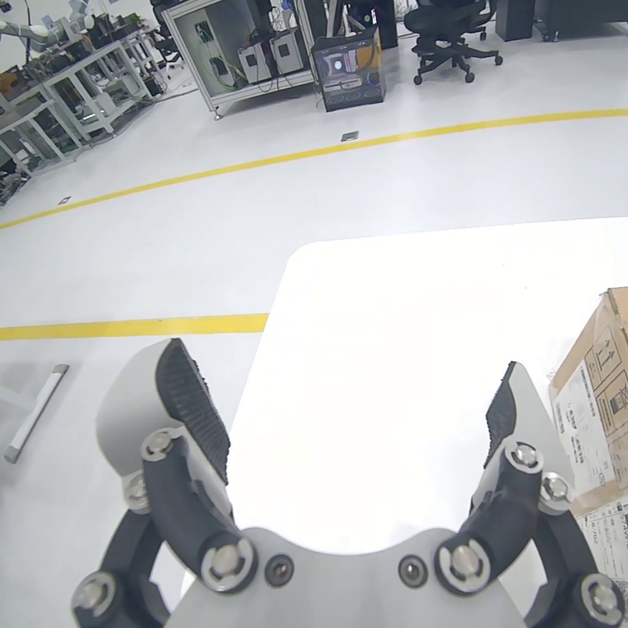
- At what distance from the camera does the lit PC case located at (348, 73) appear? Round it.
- Roughly 227 cm.
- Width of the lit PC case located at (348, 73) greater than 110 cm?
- No.
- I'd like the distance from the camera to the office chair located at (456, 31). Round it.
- Estimated at 223 cm.
